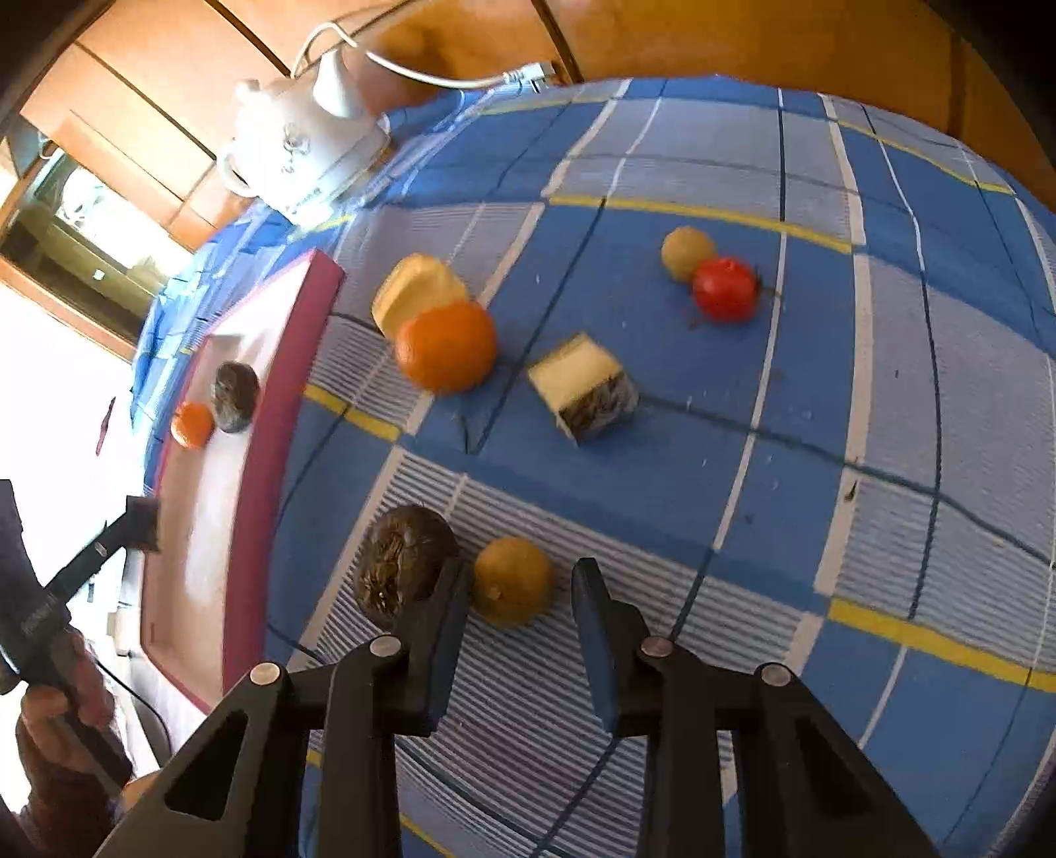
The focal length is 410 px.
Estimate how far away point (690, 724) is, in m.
0.052
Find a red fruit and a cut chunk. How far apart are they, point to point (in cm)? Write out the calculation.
Red fruit: pixel (725, 289), depth ~ 12.4 cm
Cut chunk: pixel (585, 387), depth ~ 11.9 cm
Gap across the image ~ 6.8 cm
Depth gap = 12.4 - 11.9 = 0.5 cm
Distance = sqrt(gap across the image**2 + depth gap**2) = sqrt(6.8**2 + 0.5**2) = 6.8 cm
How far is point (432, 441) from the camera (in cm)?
17.0
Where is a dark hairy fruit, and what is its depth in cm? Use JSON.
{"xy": [403, 561], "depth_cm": 11.8}
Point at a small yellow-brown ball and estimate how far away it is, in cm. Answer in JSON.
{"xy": [513, 579], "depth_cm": 11.4}
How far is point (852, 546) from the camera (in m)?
0.094
